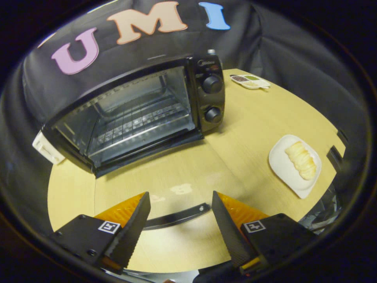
Question: The white plate at (283, 164) is how far from the camera? A rough figure will do.
Answer: 8in

Question: Give the depth of the table at (236, 150) relative to the camera. A rough figure will do.
Answer: 10in

Question: Can you tell how far the spot at pixel (152, 187) is from the camera? A rough figure will do.
Answer: 9in

Question: Can you see whether the door at (176, 215) or the spot at pixel (104, 62) is farther from the camera?
Answer: the spot at pixel (104, 62)

Question: Which would the camera see as farther away: the spot at pixel (101, 150) or the spot at pixel (197, 78)?
Answer: the spot at pixel (101, 150)

